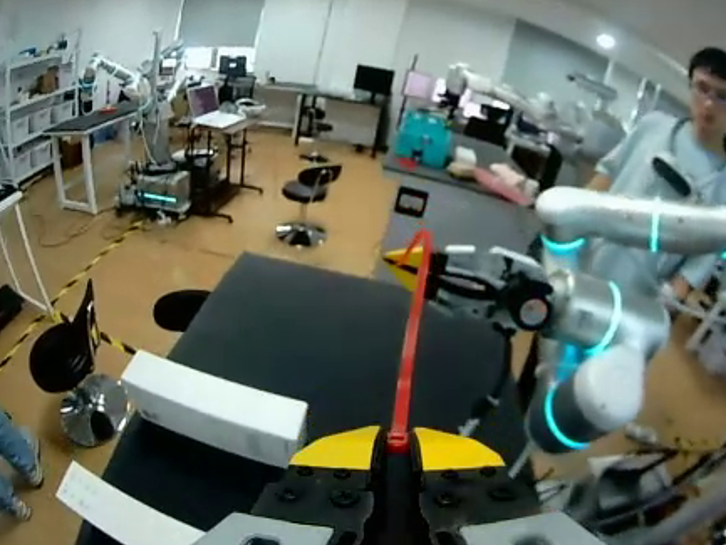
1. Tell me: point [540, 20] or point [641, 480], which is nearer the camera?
Point [641, 480].
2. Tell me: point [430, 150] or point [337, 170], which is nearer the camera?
Point [430, 150].
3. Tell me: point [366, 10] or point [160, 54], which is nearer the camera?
Point [160, 54].
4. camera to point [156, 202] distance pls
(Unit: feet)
~7.7 feet.
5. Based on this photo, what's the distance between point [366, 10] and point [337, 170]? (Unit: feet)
~11.1 feet.
